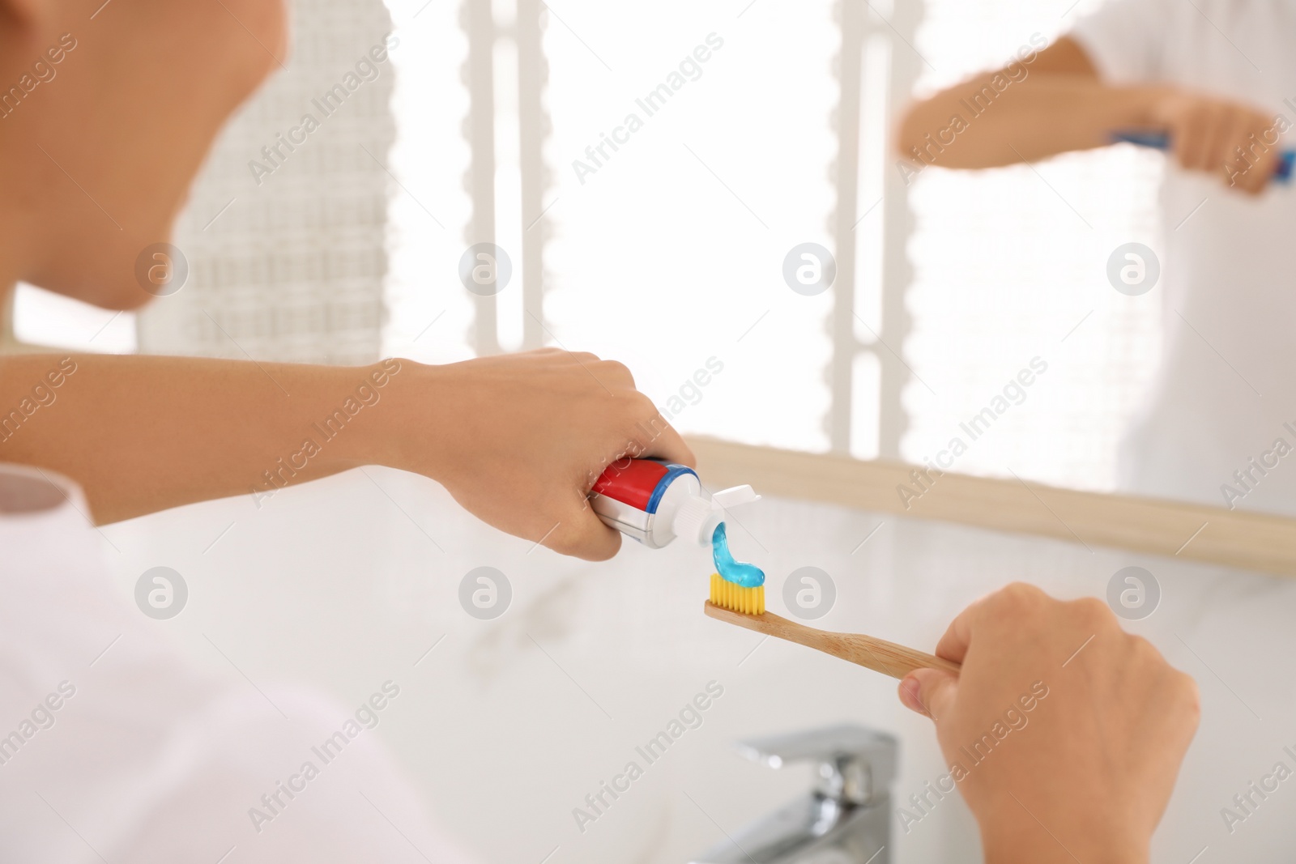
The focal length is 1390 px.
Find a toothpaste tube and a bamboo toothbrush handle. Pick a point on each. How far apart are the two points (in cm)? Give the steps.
Toothpaste tube: pixel (661, 501), depth ~ 54.7 cm
Bamboo toothbrush handle: pixel (837, 644), depth ~ 55.8 cm
Difference in the image plane ~ 9.1 cm
Depth difference = 55.8 - 54.7 = 1.1 cm
Distance = sqrt(difference in the image plane**2 + depth difference**2) = sqrt(9.1**2 + 1.1**2) = 9.2 cm
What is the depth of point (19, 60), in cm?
54.7
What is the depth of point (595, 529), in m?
0.568
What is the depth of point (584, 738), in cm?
71.1
